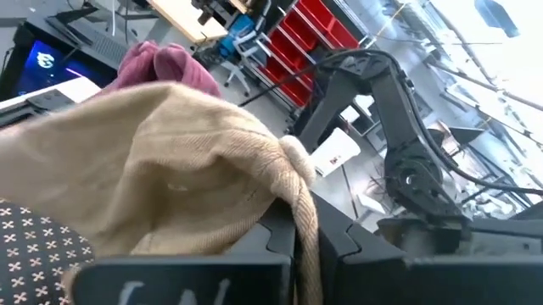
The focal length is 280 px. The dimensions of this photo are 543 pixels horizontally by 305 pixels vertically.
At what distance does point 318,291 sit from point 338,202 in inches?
143.41

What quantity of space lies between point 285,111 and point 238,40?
1.359 meters

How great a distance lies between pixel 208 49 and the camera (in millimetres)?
1769

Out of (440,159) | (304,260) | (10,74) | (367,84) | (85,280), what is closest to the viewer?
(85,280)

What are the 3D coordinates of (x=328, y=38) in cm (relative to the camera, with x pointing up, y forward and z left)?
(165.2, 387.5, -77.9)

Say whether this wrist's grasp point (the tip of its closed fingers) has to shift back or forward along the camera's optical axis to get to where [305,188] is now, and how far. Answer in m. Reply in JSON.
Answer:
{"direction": "back", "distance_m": 0.021}

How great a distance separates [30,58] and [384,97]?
1053 millimetres

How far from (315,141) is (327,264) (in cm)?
41.3

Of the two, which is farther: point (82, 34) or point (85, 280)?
point (82, 34)

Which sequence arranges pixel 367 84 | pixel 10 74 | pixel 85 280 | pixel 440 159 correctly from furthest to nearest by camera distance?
pixel 10 74, pixel 367 84, pixel 440 159, pixel 85 280

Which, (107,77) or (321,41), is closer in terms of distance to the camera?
(107,77)

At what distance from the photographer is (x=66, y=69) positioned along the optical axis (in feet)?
2.917

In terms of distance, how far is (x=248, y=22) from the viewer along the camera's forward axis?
3450 mm

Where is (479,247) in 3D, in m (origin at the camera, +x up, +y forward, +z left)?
(-0.078, 0.226, -0.172)

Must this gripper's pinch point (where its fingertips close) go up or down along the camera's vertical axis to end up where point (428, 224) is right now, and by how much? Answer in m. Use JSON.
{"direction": "down", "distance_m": 0.047}

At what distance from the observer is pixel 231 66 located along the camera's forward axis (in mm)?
3556

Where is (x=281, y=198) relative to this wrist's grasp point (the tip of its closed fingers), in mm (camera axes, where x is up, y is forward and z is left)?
(4, -18, 8)

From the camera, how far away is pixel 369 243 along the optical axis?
6.4cm

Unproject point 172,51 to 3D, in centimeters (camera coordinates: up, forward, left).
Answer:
(9.9, 26.2, 9.7)

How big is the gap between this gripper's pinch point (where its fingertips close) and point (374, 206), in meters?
1.826

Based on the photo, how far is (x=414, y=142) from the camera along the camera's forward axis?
11.62 inches

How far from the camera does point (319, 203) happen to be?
0.292ft

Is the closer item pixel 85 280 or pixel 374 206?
pixel 85 280

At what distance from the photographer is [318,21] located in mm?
3741

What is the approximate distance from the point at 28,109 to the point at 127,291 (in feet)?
1.689

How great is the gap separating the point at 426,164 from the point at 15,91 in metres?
1.184

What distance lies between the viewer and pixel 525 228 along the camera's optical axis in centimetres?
21.7
